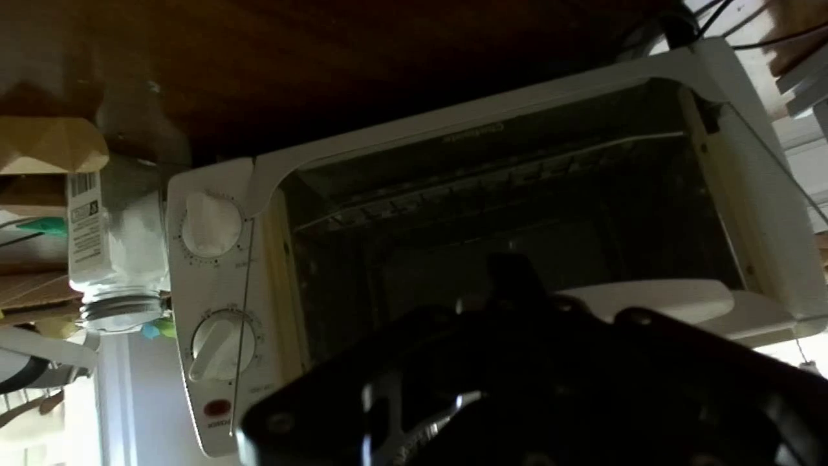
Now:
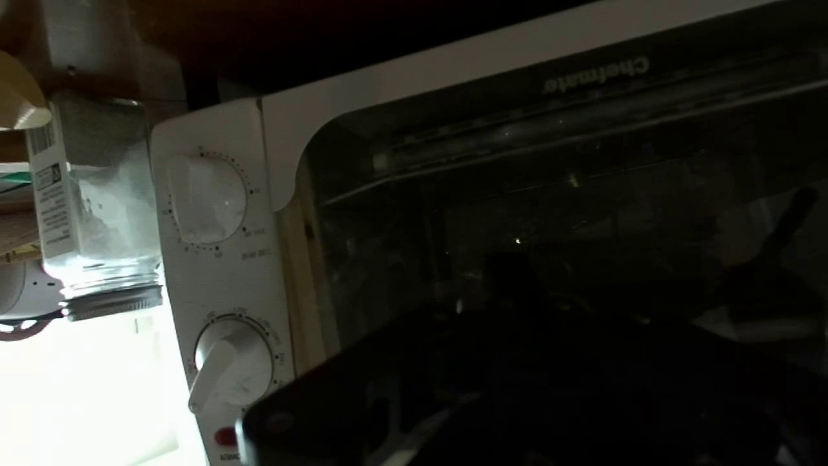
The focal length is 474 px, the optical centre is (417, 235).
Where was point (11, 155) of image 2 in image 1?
[47, 201]
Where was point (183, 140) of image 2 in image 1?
[194, 186]
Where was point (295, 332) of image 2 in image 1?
[274, 319]
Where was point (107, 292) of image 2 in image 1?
[122, 296]
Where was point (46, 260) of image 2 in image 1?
[73, 276]
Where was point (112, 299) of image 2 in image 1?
[125, 302]
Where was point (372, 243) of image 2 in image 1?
[328, 273]
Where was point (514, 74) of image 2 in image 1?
[426, 141]
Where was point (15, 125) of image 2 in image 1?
[77, 169]
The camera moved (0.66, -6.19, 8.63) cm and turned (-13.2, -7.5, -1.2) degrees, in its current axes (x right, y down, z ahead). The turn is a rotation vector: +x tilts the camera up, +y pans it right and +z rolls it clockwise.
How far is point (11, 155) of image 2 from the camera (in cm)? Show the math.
In image 1: (47, 201)
Lens distortion: small
Corrected for the turn = (47, 201) rotated by (13.2, 7.5, 1.2) degrees = (127, 88)
Disparity in x = 127 - 11 = 116 px
Pixels from centre = 127 - 417 = -290 px
Depth = (focal length × move right - pixels from centre × move ahead) / disparity = (474 × 0.66 - (-290) × 8.63) / 116 = (312.84 - (-2502.7)) / 116 = 2815.54 / 116 = 24.3 cm
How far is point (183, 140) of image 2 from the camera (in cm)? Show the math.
In image 1: (194, 186)
Lens distortion: small
Corrected for the turn = (194, 186) rotated by (13.2, 7.5, 1.2) degrees = (259, 72)
Disparity in x = 259 - 183 = 76 px
Pixels from centre = 259 - 417 = -158 px
Depth = (focal length × move right - pixels from centre × move ahead) / disparity = (474 × 0.66 - (-158) × 8.63) / 76 = (312.84 - (-1363.54)) / 76 = 1676.38 / 76 = 22.1 cm
